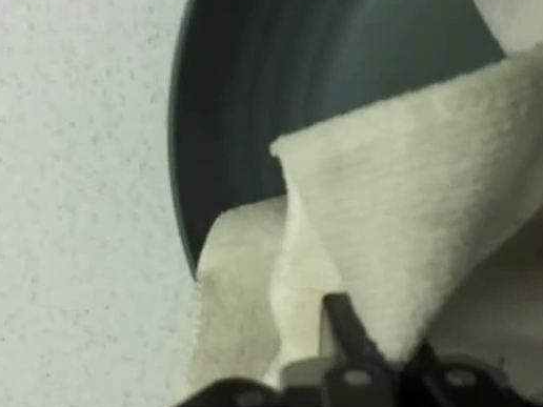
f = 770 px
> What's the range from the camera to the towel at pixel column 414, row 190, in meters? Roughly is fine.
0.14 meters.
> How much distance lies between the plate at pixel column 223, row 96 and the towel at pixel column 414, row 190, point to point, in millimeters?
That's roughly 106 millimeters.
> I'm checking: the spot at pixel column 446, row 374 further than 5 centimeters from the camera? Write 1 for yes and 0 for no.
1
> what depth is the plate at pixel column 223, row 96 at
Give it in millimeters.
Close to 237 millimeters.
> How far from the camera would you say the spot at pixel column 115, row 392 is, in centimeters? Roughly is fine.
The spot at pixel column 115, row 392 sits about 33 centimeters away.
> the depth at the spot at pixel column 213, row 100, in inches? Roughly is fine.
Maybe 9 inches.
